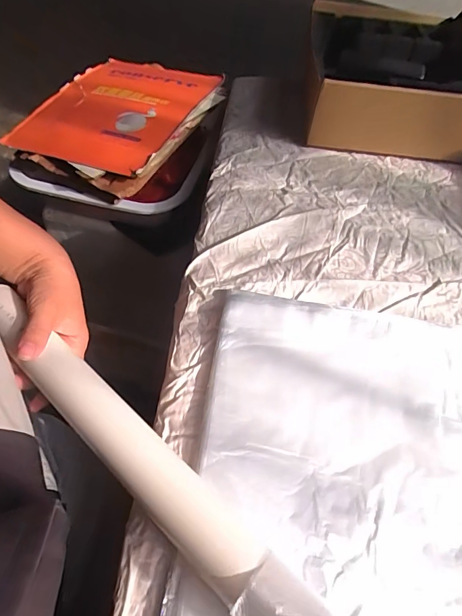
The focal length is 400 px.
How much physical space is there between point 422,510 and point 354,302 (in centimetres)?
18.9

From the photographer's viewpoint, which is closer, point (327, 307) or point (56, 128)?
point (327, 307)

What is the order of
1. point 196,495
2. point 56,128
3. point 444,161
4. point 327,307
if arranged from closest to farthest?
1. point 196,495
2. point 327,307
3. point 444,161
4. point 56,128

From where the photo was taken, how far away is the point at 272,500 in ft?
0.953

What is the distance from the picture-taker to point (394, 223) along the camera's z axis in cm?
47.6

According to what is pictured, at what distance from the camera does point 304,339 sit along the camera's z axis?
0.367 meters

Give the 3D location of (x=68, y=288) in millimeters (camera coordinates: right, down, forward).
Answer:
(-145, -17, 356)

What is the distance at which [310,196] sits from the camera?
0.495m

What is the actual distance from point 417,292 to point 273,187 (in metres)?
0.212

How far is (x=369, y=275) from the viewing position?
1.385 ft

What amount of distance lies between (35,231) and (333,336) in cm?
29.5

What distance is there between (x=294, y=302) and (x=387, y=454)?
154 millimetres

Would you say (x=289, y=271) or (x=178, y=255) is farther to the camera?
(x=178, y=255)

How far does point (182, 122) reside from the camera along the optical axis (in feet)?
2.006

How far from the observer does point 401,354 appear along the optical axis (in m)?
0.364

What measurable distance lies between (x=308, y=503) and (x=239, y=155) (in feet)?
1.414

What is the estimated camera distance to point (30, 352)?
0.311 m

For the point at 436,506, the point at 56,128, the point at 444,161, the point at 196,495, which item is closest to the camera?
the point at 196,495

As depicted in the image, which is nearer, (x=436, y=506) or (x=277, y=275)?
(x=436, y=506)

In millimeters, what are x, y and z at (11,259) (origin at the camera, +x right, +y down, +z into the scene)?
(-198, -44, 358)

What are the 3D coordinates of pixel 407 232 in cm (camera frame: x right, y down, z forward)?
(20.7, -8.8, 47.1)

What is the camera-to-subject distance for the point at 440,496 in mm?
301

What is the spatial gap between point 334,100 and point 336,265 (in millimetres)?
224
